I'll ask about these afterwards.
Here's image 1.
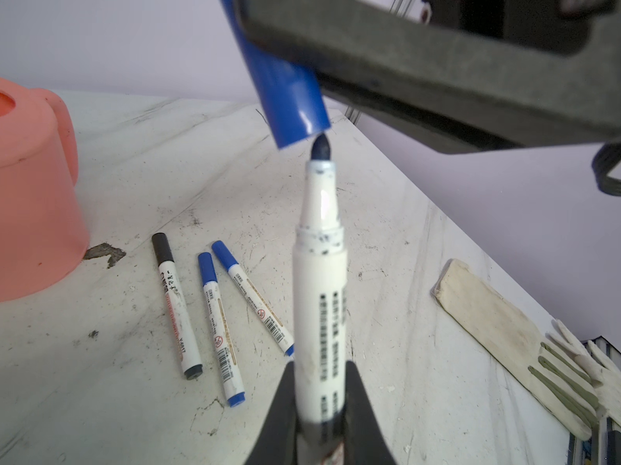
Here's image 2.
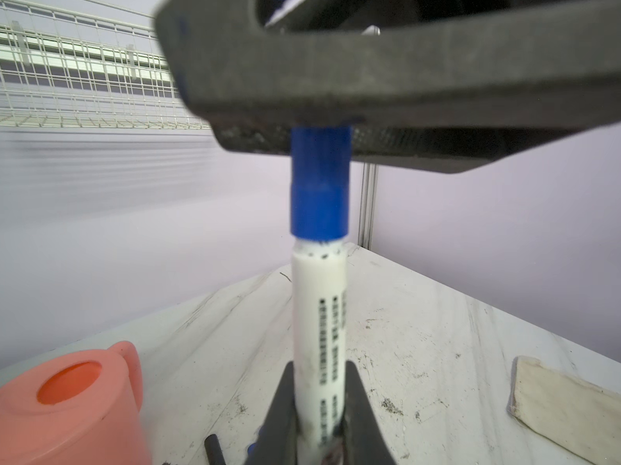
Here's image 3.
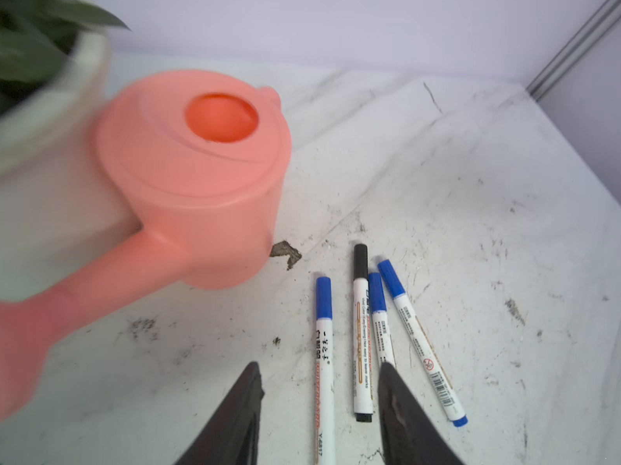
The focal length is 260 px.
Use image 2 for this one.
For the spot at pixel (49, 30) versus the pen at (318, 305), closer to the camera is the pen at (318, 305).
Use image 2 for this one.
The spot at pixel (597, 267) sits 44.3 centimetres from the camera.
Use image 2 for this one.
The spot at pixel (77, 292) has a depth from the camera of 41.7 centimetres.
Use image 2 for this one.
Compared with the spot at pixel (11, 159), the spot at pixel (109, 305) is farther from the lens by 10.6 centimetres.
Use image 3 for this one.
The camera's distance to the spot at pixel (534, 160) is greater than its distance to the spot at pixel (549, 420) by 18.6 centimetres.
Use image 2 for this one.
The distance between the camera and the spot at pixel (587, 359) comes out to 40.3 centimetres.
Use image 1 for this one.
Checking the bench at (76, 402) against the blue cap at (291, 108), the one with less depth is the blue cap.
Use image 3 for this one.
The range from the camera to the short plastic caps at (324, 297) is 23.0 centimetres.
